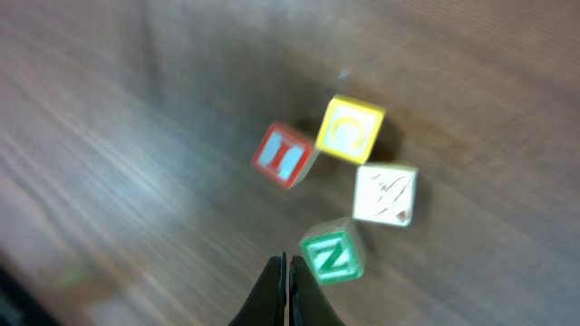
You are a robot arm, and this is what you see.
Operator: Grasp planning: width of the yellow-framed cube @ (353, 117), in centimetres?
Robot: 3.0 centimetres
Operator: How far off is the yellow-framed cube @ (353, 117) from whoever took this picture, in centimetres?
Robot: 16.0 centimetres
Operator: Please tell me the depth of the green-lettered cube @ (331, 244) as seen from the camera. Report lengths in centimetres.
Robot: 17.3 centimetres
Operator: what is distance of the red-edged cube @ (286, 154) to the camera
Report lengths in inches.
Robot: 6.9 inches
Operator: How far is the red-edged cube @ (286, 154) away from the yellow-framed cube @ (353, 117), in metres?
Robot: 0.044 metres
